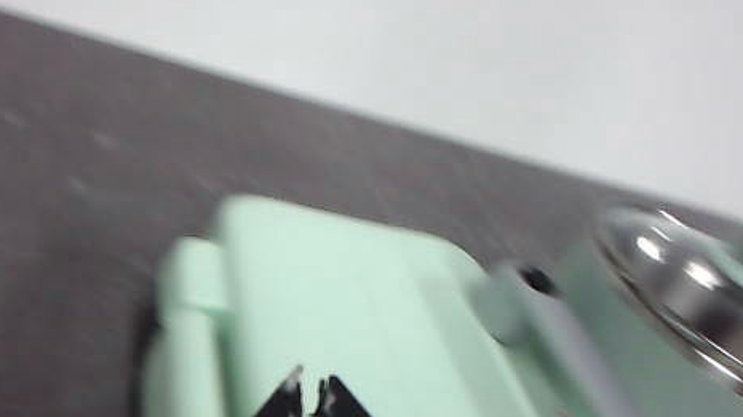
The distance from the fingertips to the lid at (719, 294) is 32 centimeters.
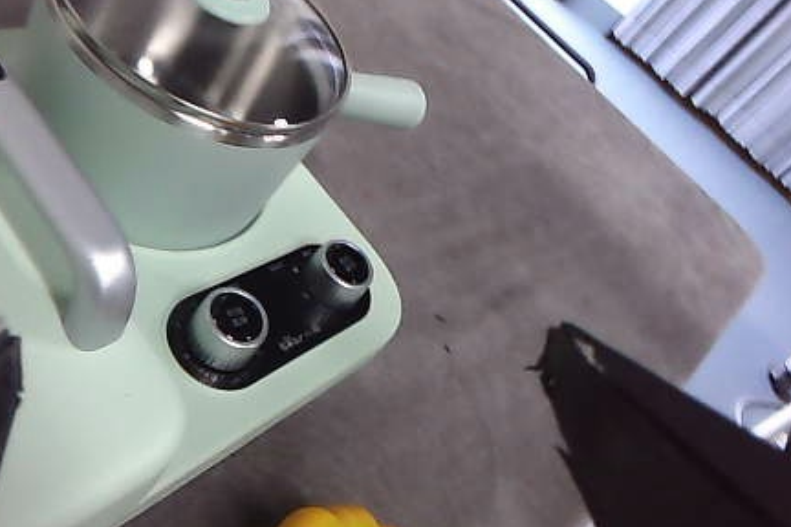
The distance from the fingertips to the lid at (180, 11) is 28 centimeters.
